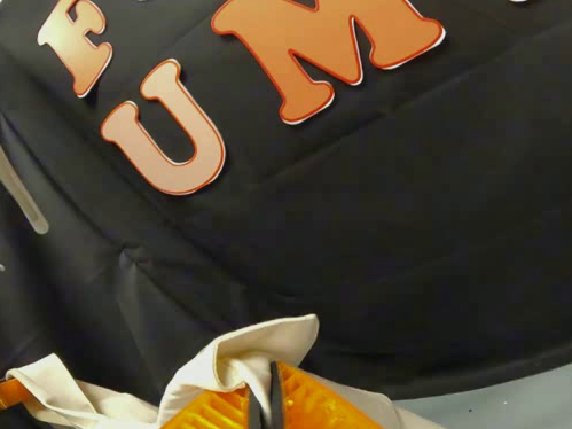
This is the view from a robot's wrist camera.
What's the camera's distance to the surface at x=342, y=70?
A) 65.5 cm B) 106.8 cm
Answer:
A
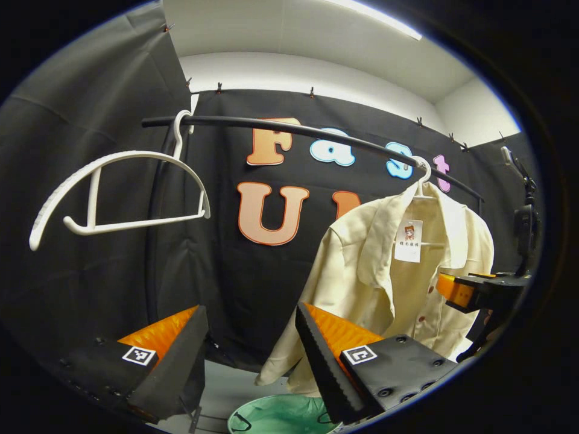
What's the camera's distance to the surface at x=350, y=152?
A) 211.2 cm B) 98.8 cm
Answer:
B
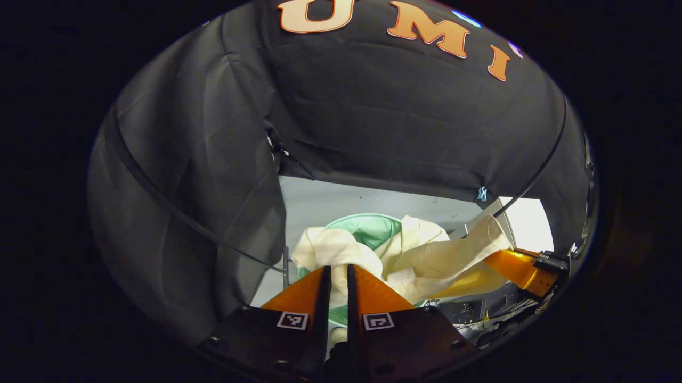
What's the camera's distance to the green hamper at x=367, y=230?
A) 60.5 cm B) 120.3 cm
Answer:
A
